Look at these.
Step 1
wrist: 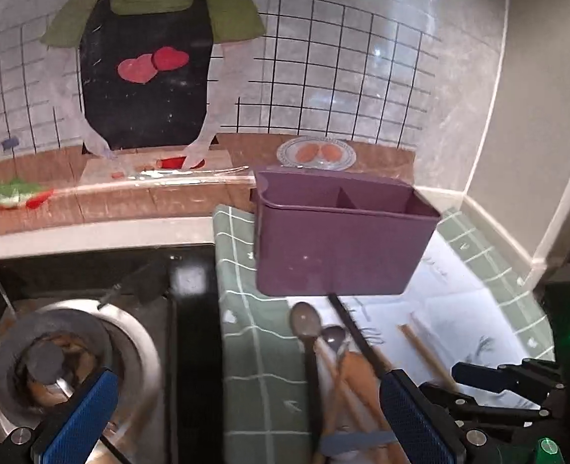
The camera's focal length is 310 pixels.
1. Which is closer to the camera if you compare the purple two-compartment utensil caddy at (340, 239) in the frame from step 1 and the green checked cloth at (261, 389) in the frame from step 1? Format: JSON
{"value": "green checked cloth"}
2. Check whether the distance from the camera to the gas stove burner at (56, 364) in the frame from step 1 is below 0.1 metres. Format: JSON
{"value": false}
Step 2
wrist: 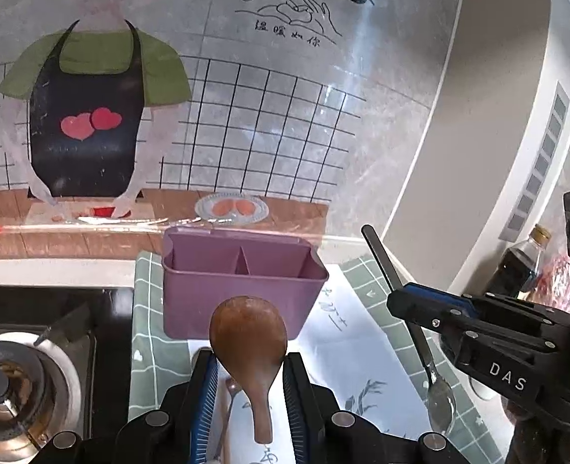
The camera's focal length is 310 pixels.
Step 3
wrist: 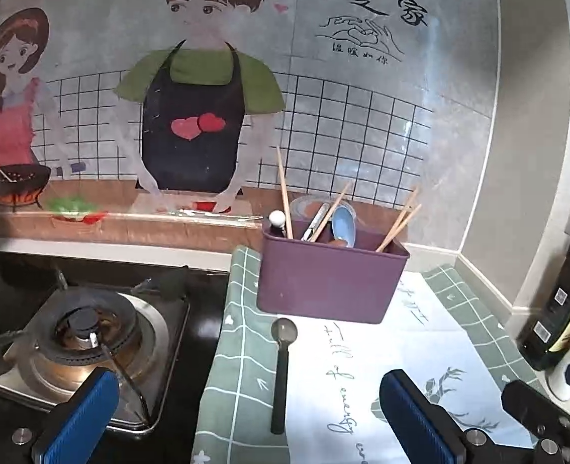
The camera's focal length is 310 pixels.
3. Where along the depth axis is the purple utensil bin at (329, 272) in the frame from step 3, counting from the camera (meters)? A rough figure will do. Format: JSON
{"value_m": 0.37}
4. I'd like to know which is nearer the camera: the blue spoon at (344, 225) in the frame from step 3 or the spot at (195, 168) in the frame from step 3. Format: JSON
{"value": "blue spoon at (344, 225) in the frame from step 3"}
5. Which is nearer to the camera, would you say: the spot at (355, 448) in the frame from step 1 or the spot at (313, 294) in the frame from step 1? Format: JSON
{"value": "spot at (355, 448) in the frame from step 1"}
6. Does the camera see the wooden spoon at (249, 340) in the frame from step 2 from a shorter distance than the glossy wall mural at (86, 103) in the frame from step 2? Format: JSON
{"value": true}
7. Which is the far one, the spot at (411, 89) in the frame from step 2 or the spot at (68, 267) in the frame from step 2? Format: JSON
{"value": "spot at (411, 89) in the frame from step 2"}
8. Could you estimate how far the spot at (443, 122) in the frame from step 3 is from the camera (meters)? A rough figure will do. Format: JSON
{"value_m": 0.48}
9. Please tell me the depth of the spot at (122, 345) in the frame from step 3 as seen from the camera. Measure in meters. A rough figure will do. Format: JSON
{"value_m": 0.25}
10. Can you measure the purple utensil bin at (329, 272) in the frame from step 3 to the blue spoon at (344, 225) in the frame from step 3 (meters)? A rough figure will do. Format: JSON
{"value_m": 0.08}
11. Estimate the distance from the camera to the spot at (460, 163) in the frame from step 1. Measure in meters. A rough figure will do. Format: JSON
{"value_m": 0.49}
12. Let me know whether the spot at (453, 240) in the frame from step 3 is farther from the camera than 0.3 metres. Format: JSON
{"value": true}
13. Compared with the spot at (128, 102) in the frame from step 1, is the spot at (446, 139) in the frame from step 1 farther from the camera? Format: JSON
{"value": true}
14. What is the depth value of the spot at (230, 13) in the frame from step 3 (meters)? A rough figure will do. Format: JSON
{"value_m": 0.39}
